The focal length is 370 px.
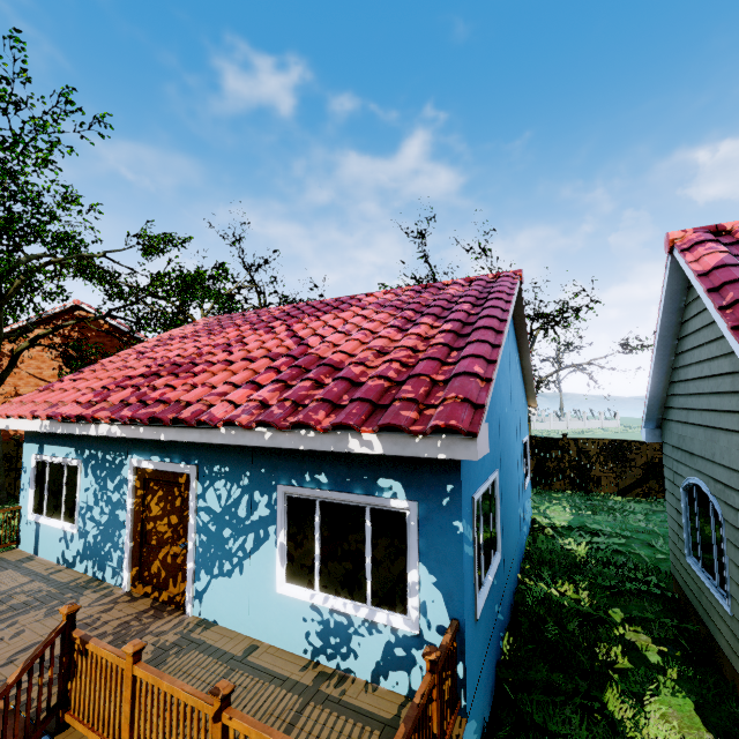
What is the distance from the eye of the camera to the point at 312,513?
4832mm

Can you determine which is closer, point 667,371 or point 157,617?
point 157,617

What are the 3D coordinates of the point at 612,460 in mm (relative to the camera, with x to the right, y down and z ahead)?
(10371, 3868, 15766)

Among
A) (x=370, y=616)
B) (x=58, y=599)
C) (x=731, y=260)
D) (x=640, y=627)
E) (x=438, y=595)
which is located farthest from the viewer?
(x=640, y=627)

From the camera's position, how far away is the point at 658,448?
1509cm

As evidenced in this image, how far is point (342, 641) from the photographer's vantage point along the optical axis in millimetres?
4469

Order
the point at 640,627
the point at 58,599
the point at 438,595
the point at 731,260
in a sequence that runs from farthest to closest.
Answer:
1. the point at 640,627
2. the point at 58,599
3. the point at 731,260
4. the point at 438,595

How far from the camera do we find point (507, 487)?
729 centimetres

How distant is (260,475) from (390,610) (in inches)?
94.9

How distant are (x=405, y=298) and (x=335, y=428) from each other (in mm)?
4943

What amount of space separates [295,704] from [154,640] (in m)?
2.40

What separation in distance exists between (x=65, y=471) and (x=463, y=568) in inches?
321

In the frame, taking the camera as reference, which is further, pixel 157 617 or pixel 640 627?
pixel 640 627

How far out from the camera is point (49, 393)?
839 centimetres

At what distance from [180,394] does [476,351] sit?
4756 mm

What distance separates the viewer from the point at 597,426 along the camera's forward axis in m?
56.9

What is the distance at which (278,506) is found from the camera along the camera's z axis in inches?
198

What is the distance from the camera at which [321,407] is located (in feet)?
14.4

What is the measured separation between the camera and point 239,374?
6.13 metres

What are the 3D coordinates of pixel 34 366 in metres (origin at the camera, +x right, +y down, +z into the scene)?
(-19.08, -0.16, 21.02)

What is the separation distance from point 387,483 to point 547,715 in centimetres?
374

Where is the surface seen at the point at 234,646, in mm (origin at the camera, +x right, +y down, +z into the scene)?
(-1790, 3681, 4918)
